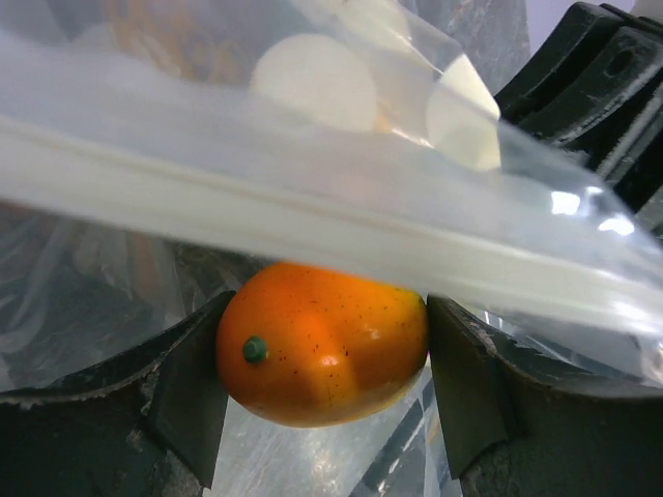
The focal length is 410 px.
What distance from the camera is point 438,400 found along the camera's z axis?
4.93 inches

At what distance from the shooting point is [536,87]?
147mm

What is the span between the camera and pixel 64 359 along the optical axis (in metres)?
0.132

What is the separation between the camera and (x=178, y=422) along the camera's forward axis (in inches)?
3.41

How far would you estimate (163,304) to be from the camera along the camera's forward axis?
158 mm

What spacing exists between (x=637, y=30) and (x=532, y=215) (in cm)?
6.4

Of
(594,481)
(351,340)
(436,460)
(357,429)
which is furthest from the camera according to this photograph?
(436,460)

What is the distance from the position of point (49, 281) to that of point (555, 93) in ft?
0.615

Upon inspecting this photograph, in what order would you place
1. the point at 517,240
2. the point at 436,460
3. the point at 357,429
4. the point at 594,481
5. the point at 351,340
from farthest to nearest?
the point at 436,460 → the point at 357,429 → the point at 517,240 → the point at 351,340 → the point at 594,481

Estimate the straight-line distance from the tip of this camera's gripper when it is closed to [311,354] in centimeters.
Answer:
5.0

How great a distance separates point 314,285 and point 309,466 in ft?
0.522

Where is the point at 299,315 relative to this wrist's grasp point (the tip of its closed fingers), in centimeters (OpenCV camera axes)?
(-0.7, -0.2, -4.5)

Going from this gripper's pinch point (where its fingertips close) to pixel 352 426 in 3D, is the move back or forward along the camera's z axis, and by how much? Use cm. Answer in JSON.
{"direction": "forward", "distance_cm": 10.3}

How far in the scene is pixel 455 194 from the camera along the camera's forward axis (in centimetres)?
15.5

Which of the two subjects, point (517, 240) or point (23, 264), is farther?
point (517, 240)

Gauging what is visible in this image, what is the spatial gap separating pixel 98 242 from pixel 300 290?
0.265 ft

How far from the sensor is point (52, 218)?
0.129m

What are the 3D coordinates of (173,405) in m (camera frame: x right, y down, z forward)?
(-0.034, 0.033, 0.084)

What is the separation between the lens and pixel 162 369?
0.081m

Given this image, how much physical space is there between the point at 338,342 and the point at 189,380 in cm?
3.6

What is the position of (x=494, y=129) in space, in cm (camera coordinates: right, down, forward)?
(5.9, -4.4, 15.2)

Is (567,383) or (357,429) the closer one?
(567,383)

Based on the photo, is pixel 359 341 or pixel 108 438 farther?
pixel 359 341

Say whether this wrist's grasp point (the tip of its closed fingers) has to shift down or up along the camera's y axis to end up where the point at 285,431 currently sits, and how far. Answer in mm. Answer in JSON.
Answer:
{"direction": "down", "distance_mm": 76}

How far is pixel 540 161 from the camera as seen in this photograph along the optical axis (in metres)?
0.137

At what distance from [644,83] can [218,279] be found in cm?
16.4

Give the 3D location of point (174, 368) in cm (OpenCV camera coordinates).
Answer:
(-3.5, 2.5, 8.5)
